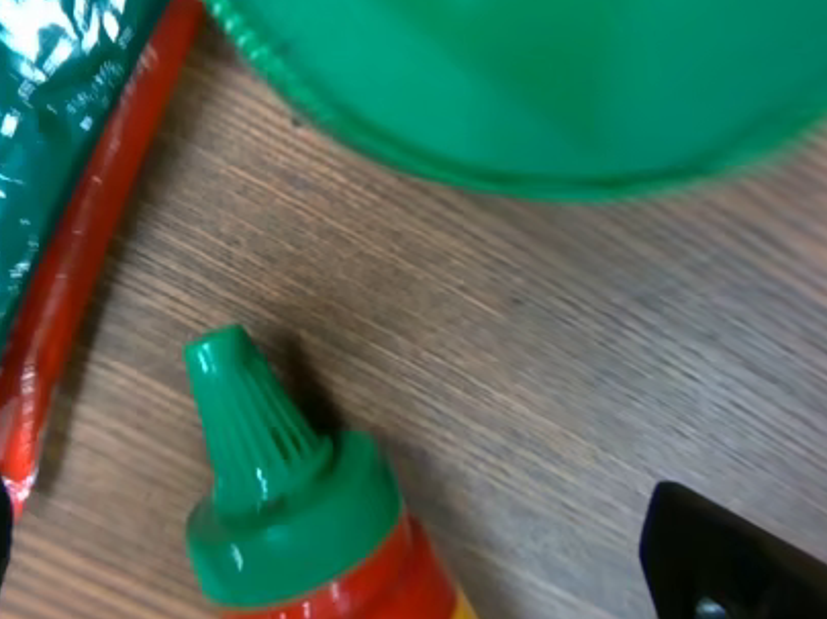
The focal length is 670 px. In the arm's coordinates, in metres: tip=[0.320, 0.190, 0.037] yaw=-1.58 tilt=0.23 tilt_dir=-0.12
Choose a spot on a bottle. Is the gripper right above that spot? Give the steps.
Bottle: at (317, 566)
Spot straight below the gripper: (323, 447)
Offset right in the picture ≈ -0.001 m
Offset up in the picture ≈ -0.015 m
Picture right, in the arm's axes = (cos(yaw), sin(yaw)) = (cos(-1.58), sin(-1.58)) = (-0.009, -1.000)
Picture up, in the arm's axes = (-sin(yaw), cos(yaw)) = (1.000, -0.009)
Move = offset right * picture right + offset up * picture up = -0.001 * (-0.009, -1.000) + (-0.015) * (1.000, -0.009) = (-0.015, 0.001) m
Target = tip + move = (0.320, 0.190) + (-0.015, 0.001) = (0.305, 0.191) m
Length of the move = sqrt((-0.015)^2 + 0.001^2) = 0.015 m
Lined up (within 0.02 m)? 0.015 < 0.02, so yes
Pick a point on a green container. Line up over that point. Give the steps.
Green container: at (548, 50)
Spot straight below the gripper: (323, 447)
Offset right in the picture ≈ 0.043 m
Offset up in the picture ≈ 0.069 m
Picture right, in the arm's axes = (cos(yaw), sin(yaw)) = (cos(-1.58), sin(-1.58)) = (-0.009, -1.000)
Picture up, in the arm's axes = (-sin(yaw), cos(yaw)) = (1.000, -0.009)
Move = offset right * picture right + offset up * picture up = 0.043 * (-0.009, -1.000) + 0.069 * (1.000, -0.009) = (0.069, -0.044) m
Target = tip + move = (0.320, 0.190) + (0.069, -0.044) = (0.389, 0.146) m
Length of the move = sqrt(0.069^2 + (-0.044)^2) = 0.082 m
Lined up before the move (within 0.02 m)? 0.082 >= 0.02, so no
